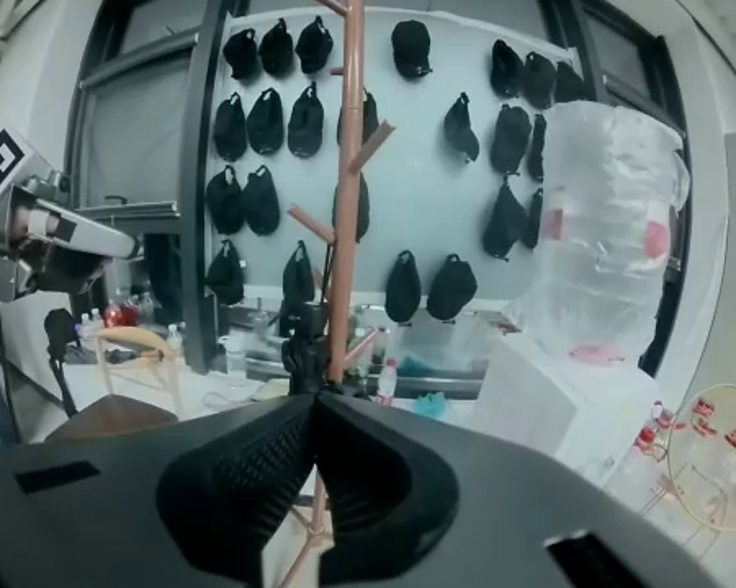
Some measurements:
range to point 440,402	0.982m
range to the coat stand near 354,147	0.325m
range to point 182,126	0.673m
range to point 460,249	0.940m
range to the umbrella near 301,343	0.373m
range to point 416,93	0.781m
